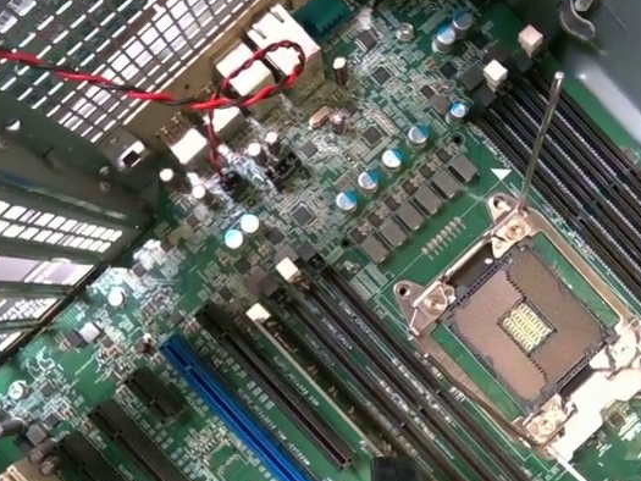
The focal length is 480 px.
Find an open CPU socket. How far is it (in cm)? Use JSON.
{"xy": [528, 329], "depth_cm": 20.9}
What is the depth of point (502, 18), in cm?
21.0
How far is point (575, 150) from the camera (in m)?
0.204
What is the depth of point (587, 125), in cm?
20.6
